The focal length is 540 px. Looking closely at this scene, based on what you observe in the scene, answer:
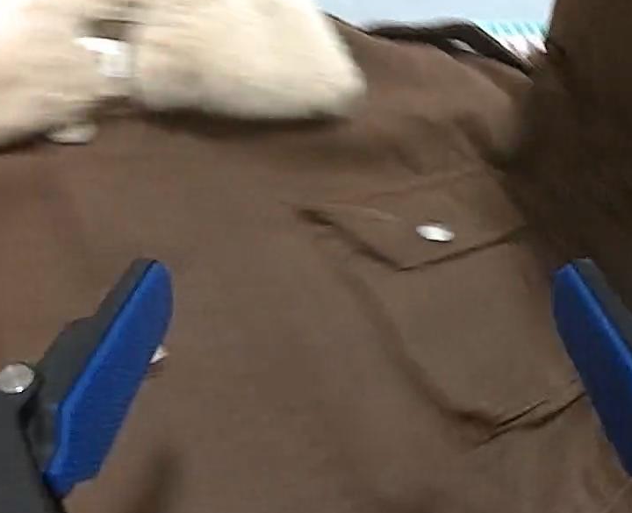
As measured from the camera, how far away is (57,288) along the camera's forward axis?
205 mm

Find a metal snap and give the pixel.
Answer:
[430,234]

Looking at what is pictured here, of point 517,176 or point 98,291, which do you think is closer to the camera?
point 98,291

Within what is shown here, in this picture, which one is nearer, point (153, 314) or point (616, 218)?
point (153, 314)

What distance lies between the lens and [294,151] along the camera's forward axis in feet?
0.903

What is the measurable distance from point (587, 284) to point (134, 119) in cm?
23.1

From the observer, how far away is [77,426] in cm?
7.4

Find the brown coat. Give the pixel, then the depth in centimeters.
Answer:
(222,327), 22.1 centimeters

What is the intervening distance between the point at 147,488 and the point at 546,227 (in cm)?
25.1

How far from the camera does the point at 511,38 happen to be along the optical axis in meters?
0.462

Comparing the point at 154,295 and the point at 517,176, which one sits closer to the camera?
the point at 154,295

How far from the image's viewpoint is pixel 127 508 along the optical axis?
184 millimetres

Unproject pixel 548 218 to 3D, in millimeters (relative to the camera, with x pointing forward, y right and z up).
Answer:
(300, 137, 18)

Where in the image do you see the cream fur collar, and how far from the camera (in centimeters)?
(134,38), 25.9 centimeters

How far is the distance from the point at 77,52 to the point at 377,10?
274 millimetres

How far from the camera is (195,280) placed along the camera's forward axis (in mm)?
227

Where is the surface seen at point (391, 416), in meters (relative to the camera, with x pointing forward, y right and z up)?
(0.238, 0.032, -0.074)

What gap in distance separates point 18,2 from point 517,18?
46.6 cm

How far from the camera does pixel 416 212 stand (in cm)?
28.0

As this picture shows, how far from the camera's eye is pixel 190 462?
0.200m
